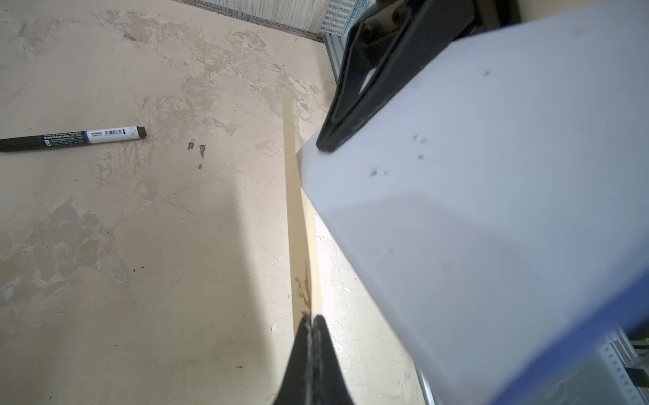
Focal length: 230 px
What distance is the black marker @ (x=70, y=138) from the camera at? About 28.5cm.
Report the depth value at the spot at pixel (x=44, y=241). About 24.4cm.
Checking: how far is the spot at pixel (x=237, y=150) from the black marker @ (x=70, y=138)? About 20.1cm.
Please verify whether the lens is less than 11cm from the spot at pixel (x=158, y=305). No.
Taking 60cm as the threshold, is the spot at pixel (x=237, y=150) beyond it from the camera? No.
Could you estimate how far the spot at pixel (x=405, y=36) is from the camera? About 9.1cm.
